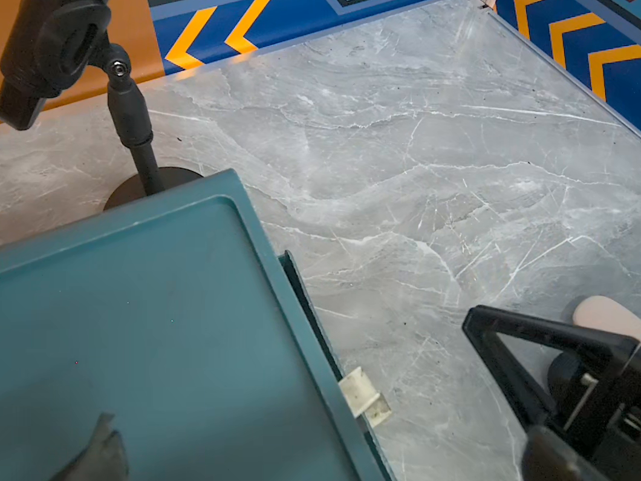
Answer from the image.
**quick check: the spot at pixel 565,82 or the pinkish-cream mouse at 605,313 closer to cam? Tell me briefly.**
Should be the pinkish-cream mouse at 605,313.

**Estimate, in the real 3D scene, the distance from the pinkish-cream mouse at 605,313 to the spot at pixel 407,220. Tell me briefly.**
Best guess: 205 millimetres.

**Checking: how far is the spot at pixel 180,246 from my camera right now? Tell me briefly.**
Somewhere near 146 millimetres.

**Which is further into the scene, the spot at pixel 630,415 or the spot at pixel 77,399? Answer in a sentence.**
It's the spot at pixel 630,415.

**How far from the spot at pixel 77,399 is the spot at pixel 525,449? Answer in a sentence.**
My estimate is 126 millimetres.

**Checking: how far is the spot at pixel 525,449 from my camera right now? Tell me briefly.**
Somewhere near 100 millimetres.

